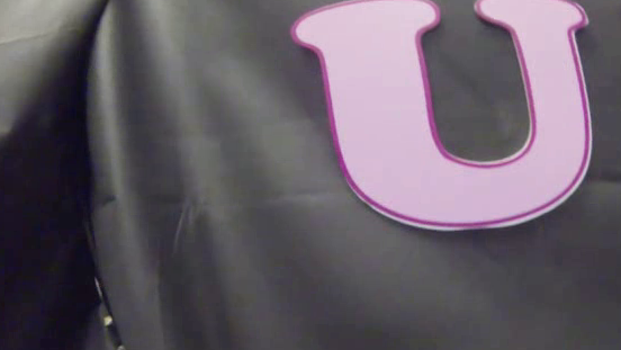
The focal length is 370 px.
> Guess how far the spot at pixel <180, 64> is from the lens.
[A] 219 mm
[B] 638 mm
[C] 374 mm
[C]
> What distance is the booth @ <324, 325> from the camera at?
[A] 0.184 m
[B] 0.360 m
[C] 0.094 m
[B]
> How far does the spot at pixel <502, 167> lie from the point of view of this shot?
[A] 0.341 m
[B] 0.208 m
[A]
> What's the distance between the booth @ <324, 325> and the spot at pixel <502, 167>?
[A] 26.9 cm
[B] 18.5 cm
[A]
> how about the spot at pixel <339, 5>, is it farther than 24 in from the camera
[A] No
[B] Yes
[A]
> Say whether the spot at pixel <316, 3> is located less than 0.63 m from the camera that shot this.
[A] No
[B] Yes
[B]
